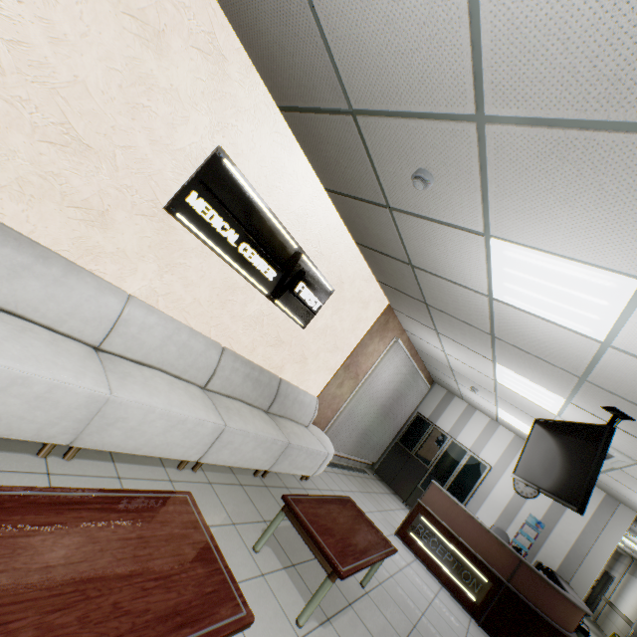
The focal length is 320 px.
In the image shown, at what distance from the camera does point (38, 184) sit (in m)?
2.19

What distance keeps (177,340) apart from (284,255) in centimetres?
153

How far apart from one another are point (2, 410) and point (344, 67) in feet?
9.72

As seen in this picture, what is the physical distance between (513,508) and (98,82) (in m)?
10.5

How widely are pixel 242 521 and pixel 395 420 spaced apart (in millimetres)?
6488

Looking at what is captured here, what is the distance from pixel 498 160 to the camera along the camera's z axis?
6.28 ft

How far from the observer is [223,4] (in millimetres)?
2338

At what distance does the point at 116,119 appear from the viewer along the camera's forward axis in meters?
2.30

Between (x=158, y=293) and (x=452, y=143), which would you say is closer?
(x=452, y=143)

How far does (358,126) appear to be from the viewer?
250cm

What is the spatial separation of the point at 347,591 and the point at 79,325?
3.58 meters

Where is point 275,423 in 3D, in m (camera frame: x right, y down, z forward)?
(-0.59, 1.43, 4.33)

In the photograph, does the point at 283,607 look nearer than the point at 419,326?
Yes

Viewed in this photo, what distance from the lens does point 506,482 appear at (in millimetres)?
8117

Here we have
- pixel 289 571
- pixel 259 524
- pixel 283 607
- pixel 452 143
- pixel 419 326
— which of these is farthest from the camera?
pixel 419 326

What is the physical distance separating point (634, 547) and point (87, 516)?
17.3 metres

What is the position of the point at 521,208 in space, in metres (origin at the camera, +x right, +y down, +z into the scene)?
(1.33, -0.72, 2.10)

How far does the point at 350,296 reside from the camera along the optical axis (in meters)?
5.12

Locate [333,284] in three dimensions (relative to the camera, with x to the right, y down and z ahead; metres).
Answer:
(0.23, -0.51, 4.71)

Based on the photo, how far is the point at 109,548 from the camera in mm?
1337

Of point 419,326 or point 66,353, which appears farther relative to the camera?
point 419,326

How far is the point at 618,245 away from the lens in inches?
73.0

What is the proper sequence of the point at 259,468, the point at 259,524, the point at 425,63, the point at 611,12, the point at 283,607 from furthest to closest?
the point at 259,468 > the point at 259,524 > the point at 283,607 > the point at 425,63 > the point at 611,12
